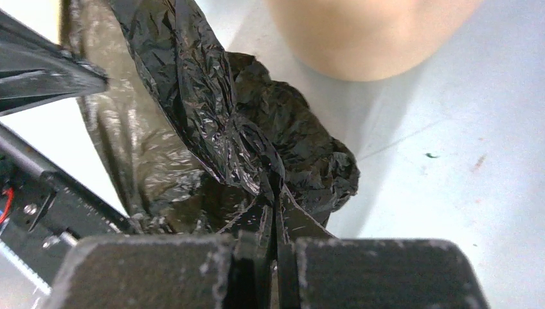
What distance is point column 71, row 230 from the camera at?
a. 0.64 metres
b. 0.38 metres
b. 0.38 metres
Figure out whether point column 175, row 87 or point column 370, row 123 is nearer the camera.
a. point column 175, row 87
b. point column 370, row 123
a. point column 175, row 87
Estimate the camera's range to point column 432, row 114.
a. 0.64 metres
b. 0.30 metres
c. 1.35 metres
b. 0.30 metres
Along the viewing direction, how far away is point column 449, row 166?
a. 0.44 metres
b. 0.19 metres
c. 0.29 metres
c. 0.29 metres
